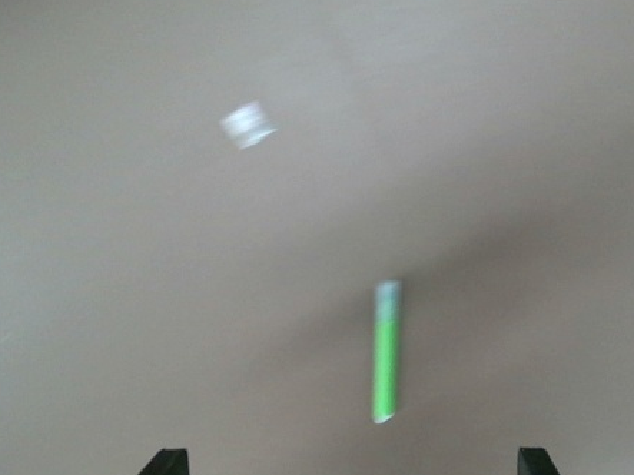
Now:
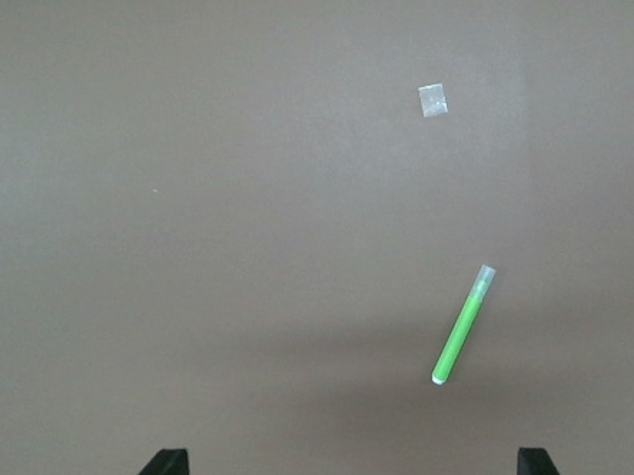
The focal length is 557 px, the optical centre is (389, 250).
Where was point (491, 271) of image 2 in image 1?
[392, 285]
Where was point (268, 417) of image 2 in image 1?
out of view
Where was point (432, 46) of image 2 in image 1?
[220, 66]
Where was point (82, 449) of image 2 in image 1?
out of view
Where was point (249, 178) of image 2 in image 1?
[94, 289]
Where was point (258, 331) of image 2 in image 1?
[181, 437]
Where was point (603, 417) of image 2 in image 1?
[573, 386]
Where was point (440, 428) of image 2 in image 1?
[409, 460]
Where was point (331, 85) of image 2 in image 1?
[130, 155]
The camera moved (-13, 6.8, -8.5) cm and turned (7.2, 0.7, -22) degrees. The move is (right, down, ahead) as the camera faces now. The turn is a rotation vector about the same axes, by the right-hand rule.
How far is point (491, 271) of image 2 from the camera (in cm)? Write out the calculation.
Same point in image 1: (392, 285)
Lens distortion: small
Without the rotation = (392, 285) rotated by (-7.2, -0.7, 22) degrees = (358, 352)
Disparity in x = 358 - 491 = -133 px
Pixels from centre = 358 - 389 = -31 px
Depth = (focal length × move right - pixels from centre × move ahead) / disparity = (557 × (-13) - (-31) × (-8.5)) / (-133) = (-7241 - 263.5) / (-133) = -7504.5 / (-133) = 56.4 cm
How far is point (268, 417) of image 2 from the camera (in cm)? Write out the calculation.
Same point in image 1: out of view, so can't triangulate
Depth ≈ 59.8 cm
